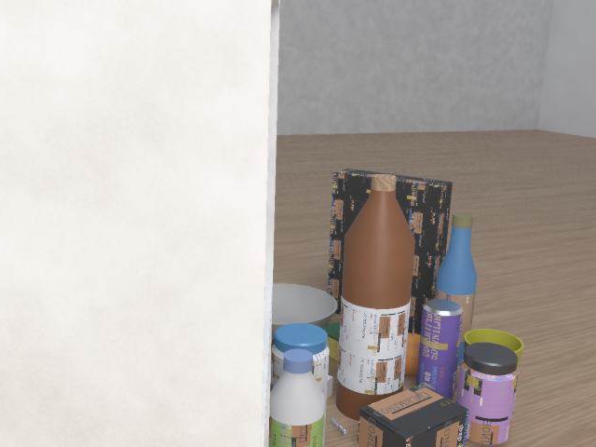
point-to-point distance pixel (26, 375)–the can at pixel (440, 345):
67.2 cm.
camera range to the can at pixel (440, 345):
83.5 cm.
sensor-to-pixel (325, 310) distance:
109.8 cm.
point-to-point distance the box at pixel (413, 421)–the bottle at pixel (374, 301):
14.5 cm.
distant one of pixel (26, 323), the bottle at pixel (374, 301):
The bottle at pixel (374, 301).
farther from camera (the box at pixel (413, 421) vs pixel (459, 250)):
Pixel (459, 250).
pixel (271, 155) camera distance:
54.4 cm.
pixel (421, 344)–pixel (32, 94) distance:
72.3 cm.
